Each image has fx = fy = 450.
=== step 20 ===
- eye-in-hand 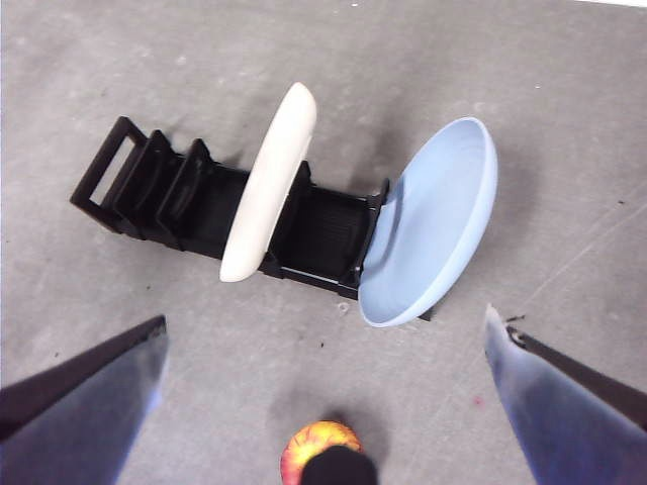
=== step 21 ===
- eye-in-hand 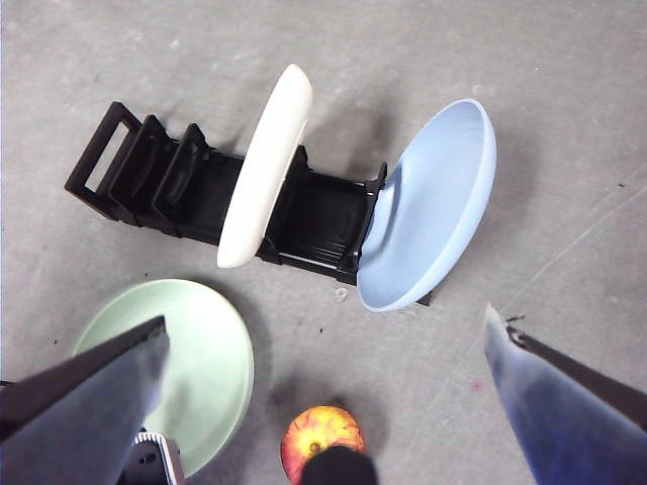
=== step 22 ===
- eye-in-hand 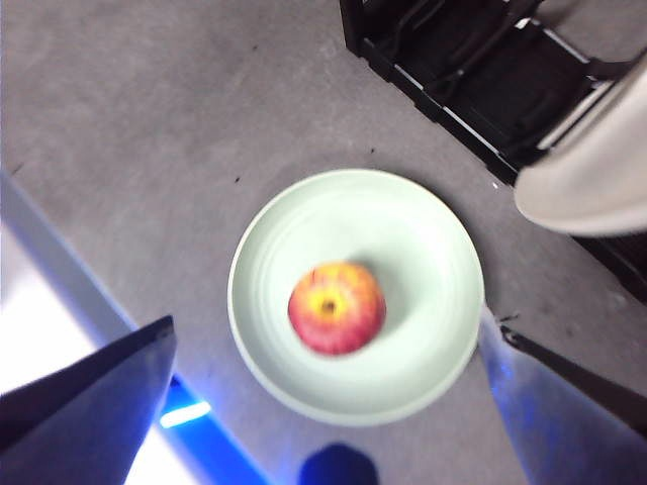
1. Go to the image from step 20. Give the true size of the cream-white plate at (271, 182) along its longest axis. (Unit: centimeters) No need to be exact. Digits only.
18
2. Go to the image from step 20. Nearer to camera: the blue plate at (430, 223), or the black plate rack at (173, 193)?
blue plate
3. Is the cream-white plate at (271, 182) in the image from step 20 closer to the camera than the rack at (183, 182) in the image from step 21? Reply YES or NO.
YES.
